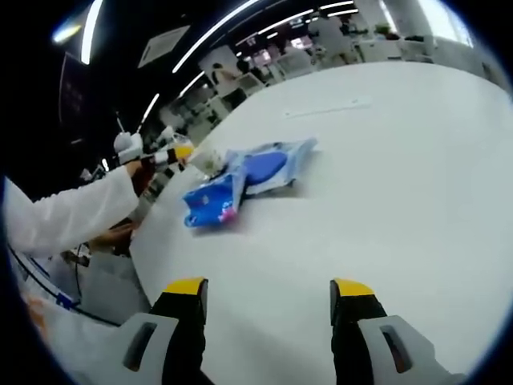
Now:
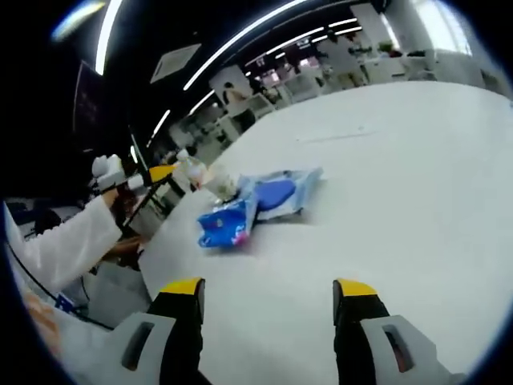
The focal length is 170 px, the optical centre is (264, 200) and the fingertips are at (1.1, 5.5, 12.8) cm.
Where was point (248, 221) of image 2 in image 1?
[235, 196]
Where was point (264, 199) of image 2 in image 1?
[253, 172]
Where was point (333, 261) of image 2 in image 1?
[326, 237]
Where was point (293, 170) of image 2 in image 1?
[284, 142]
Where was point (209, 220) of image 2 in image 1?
[195, 197]
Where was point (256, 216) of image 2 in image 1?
[244, 190]
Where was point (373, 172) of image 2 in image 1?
[370, 144]
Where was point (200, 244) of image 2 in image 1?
[186, 223]
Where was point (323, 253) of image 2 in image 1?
[317, 229]
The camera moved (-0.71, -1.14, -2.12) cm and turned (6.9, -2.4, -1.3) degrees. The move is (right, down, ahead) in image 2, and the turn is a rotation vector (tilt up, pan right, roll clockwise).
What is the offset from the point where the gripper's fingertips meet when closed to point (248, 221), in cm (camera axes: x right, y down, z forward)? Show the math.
Same point in image 1: (235, 196)
Lens distortion: small
Without the rotation = (235, 196) rotated by (-6.9, 2.4, 1.3) degrees = (242, 216)
Shift in x = 242 - 248 = -6 px, too small to triangulate
Depth: about 27.7 cm
Right of the camera = (x - centre x) * depth / focal length = (248 - 264) * 27.7 / 170 = -2.6 cm
Down from the camera = (y - centre y) * depth / focal length = (221 - 200) * 27.7 / 170 = 3.4 cm
From the fingertips = (right, down, depth) - fingertips = (-2.6, 3.4, 27.7) - (1.1, 5.5, 12.8) = (-3.7, -2.1, 14.9) cm
Between the fingers? no
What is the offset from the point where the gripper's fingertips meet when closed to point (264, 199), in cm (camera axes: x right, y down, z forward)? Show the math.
Same point in image 1: (253, 172)
Lens distortion: small
Without the rotation = (253, 172) rotated by (-6.9, 2.4, 1.3) degrees = (261, 193)
Shift in y = 193 - 199 = -6 px, too small to triangulate
Depth: about 33.6 cm
Right of the camera = (x - centre x) * depth / focal length = (264 - 264) * 33.6 / 170 = 0.0 cm
Down from the camera = (y - centre y) * depth / focal length = (199 - 200) * 33.6 / 170 = -0.2 cm
From the fingertips = (right, down, depth) - fingertips = (0.0, -0.2, 33.6) - (1.1, 5.5, 12.8) = (-1.1, -5.7, 20.8) cm
Between the fingers? no
